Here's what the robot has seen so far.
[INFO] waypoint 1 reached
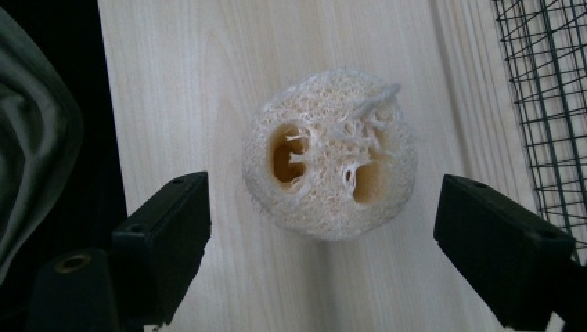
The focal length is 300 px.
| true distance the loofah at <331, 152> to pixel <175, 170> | 11.6 centimetres |
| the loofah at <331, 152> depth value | 10.7 centimetres |
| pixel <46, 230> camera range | 27.4 centimetres |
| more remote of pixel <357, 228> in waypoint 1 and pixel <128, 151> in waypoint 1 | pixel <128, 151> in waypoint 1 |
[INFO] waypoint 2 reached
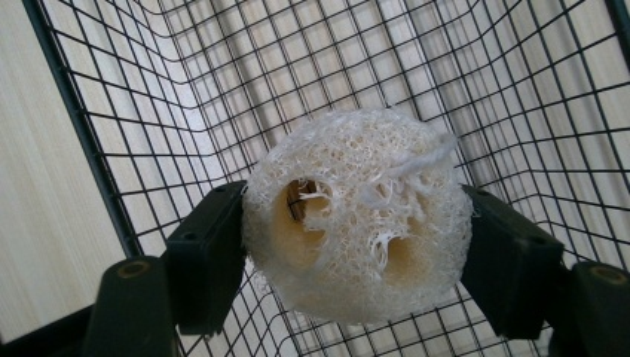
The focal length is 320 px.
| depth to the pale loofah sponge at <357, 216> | 7.1 centimetres |
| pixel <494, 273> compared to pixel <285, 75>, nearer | pixel <494, 273> |
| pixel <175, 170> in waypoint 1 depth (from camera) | 18.4 centimetres |
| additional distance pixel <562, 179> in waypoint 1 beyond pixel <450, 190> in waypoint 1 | 8.9 centimetres |
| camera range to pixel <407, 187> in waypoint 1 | 10.6 centimetres |
